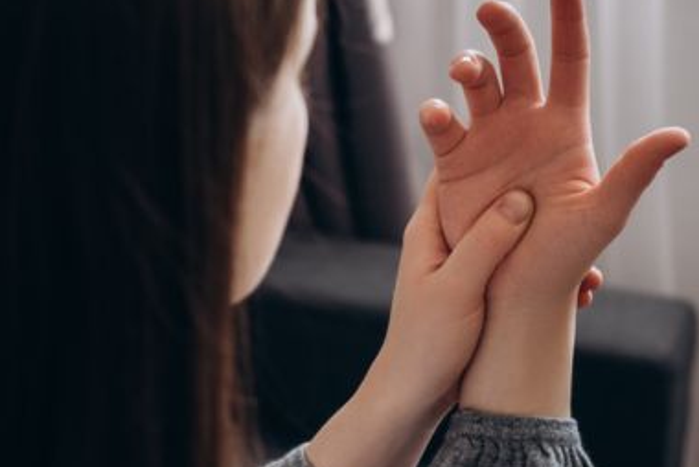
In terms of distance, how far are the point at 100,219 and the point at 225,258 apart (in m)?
0.07

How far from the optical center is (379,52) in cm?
168

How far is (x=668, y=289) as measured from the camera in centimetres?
172

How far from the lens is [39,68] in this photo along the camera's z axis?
56 cm

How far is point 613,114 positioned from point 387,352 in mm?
857

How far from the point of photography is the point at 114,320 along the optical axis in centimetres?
59

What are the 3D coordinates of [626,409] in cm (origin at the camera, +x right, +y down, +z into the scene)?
(29, 18, 145)

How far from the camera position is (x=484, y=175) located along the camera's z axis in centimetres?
91

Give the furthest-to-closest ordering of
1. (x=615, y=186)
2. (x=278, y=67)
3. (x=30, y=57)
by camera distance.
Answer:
(x=615, y=186) > (x=278, y=67) > (x=30, y=57)

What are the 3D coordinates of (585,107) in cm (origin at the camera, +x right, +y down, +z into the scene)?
(15, -8, 90)

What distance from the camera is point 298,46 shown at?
2.21 ft

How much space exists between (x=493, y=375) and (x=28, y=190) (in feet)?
1.23

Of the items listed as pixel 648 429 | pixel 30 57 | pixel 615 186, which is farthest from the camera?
pixel 648 429

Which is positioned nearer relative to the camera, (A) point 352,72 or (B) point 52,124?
(B) point 52,124

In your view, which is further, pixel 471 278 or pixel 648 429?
pixel 648 429

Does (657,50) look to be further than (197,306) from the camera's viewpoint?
Yes

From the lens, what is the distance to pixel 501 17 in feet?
2.78

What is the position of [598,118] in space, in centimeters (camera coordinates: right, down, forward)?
(30, -14, 169)

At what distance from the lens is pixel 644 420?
1446 millimetres

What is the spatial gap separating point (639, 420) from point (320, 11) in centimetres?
54

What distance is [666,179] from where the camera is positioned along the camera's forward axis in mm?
1670

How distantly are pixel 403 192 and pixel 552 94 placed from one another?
0.83 meters

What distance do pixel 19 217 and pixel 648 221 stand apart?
4.02ft
